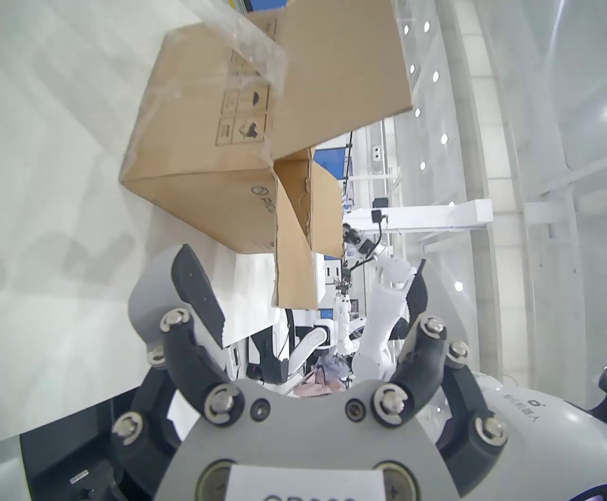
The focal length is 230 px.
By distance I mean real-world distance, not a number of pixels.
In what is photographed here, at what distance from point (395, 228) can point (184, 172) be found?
7.792 metres

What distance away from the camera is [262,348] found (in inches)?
74.03

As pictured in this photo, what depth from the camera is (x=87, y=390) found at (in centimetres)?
18.2

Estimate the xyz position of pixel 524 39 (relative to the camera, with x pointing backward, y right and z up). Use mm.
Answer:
(-5500, 6163, 6063)

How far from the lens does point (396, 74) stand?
0.171 m

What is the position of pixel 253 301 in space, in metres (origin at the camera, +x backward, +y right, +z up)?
(-0.595, -0.146, -0.136)

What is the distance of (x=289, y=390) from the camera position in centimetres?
251.8

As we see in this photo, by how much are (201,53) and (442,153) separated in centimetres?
953.4

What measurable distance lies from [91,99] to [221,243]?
0.271 meters

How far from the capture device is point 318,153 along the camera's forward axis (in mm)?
4282

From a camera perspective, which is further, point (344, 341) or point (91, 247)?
point (344, 341)

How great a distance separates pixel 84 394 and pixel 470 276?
9359 millimetres

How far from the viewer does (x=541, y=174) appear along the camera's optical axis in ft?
19.632

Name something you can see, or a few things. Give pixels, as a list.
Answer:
- grey metal plate (303, 427)

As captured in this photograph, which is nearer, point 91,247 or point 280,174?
point 91,247

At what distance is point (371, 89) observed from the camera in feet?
0.588

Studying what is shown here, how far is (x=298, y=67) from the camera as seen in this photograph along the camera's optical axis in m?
0.222

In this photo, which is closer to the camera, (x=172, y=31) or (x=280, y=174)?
(x=172, y=31)
